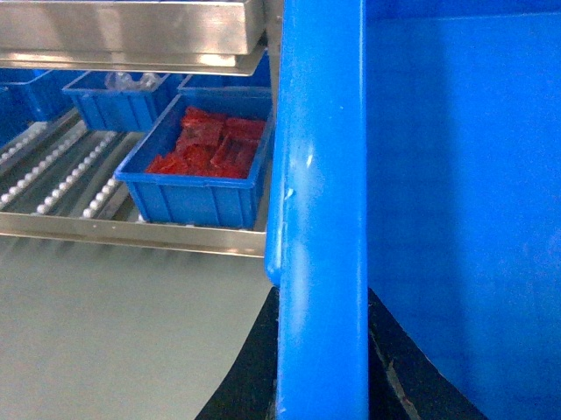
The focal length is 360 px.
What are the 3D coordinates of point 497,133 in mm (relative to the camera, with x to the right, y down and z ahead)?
(141, -56, 235)

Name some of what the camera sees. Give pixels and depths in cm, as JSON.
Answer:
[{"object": "smaller blue box", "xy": [198, 178], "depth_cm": 88.5}, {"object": "shelf", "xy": [131, 231], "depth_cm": 100.5}]

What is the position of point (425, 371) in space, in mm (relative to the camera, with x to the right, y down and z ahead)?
(26, 29, 66)

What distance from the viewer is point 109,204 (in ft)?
3.550

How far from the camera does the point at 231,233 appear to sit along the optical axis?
3.133 feet

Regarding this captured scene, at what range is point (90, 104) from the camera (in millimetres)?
1279

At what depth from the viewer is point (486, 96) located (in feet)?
0.787

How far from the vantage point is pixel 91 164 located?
1.230 meters

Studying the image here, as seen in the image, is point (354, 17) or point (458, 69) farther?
point (458, 69)

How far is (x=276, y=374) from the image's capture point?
2.76 inches

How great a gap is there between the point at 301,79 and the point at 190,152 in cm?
108.6

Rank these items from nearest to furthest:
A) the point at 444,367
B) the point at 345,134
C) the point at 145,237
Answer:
the point at 345,134
the point at 444,367
the point at 145,237

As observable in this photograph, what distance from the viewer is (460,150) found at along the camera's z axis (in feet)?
0.767

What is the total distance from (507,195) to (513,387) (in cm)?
11.4

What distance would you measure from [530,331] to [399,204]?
105 mm

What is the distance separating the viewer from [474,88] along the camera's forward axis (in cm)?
24.2

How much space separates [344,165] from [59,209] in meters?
1.257

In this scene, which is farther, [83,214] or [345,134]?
[83,214]
